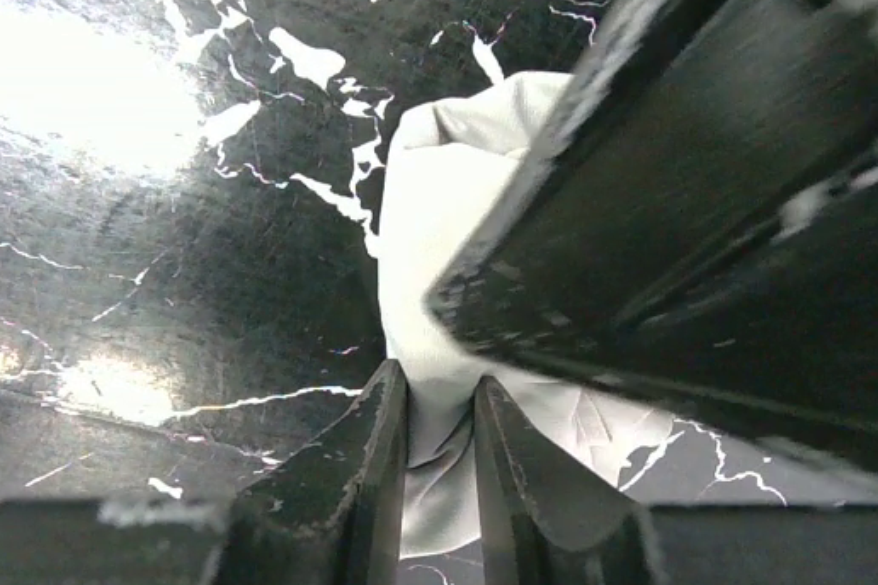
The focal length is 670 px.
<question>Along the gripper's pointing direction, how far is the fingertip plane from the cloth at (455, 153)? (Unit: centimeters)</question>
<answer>3</answer>
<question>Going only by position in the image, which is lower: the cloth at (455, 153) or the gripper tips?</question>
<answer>the gripper tips</answer>
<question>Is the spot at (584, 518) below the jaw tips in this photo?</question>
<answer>yes</answer>
